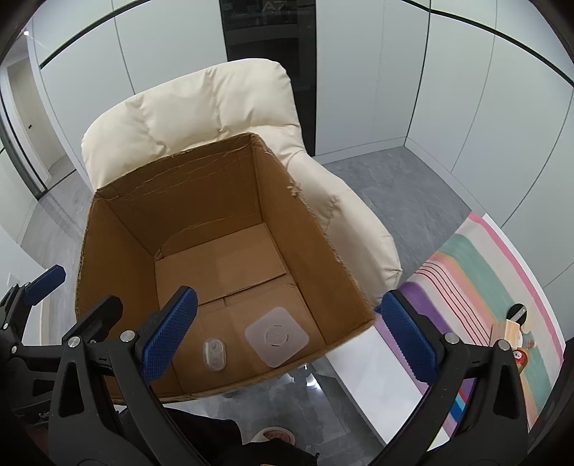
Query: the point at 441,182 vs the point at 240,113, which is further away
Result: point at 441,182
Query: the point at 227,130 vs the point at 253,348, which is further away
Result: point at 227,130
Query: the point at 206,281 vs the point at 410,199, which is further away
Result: point at 410,199
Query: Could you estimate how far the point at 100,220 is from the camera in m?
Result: 0.240
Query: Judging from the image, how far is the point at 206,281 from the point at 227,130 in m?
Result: 0.333
